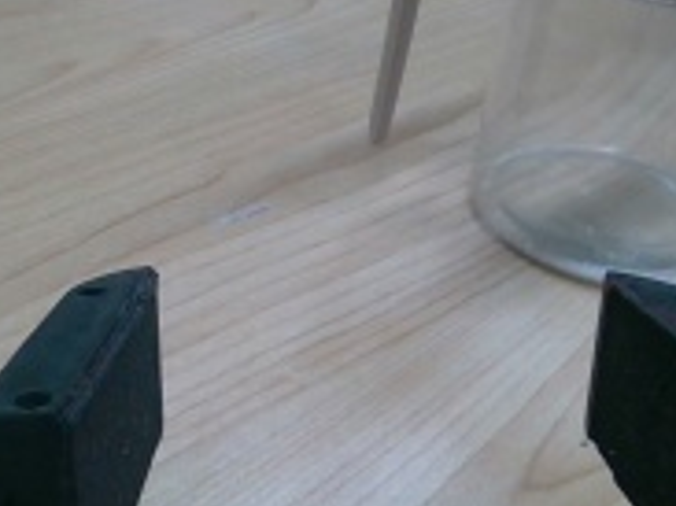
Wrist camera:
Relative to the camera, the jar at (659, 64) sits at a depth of 179 millimetres.
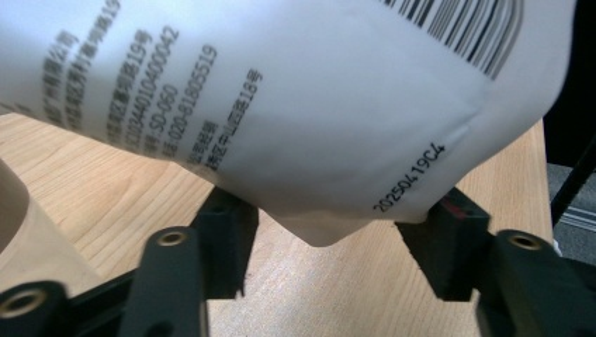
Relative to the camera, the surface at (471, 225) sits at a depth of 66 millimetres.
